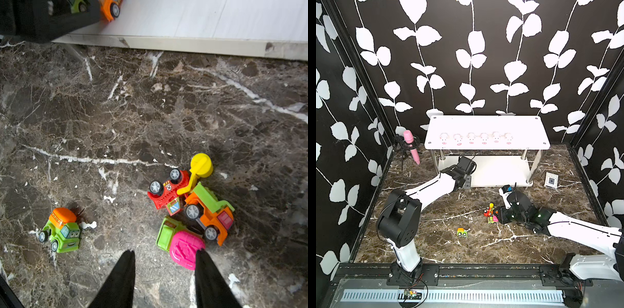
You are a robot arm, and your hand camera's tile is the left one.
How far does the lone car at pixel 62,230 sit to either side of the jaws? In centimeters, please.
left by 12 cm
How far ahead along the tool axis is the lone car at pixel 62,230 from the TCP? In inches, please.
3 in
